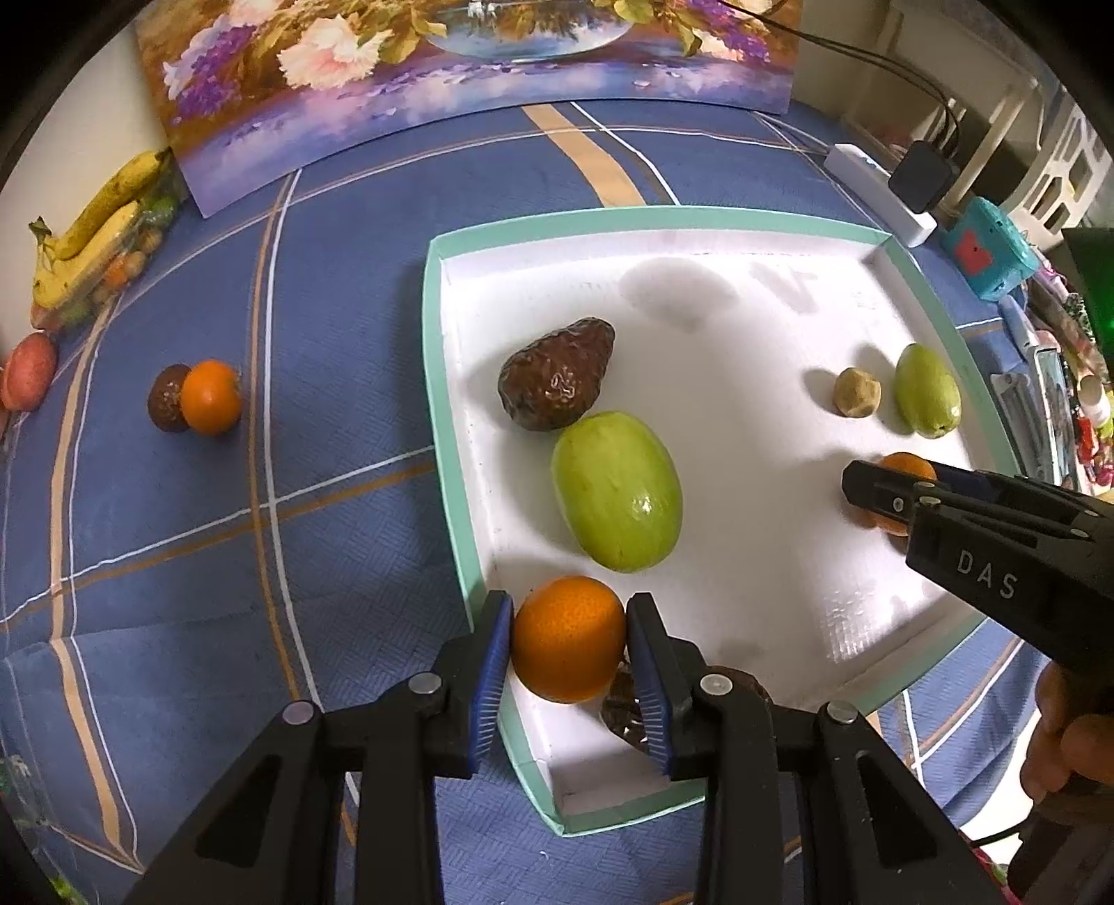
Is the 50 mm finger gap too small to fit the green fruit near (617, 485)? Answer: No
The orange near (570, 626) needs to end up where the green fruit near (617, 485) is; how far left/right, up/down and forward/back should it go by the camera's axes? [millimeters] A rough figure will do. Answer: Right: 13 mm; up: 36 mm; forward: 16 mm
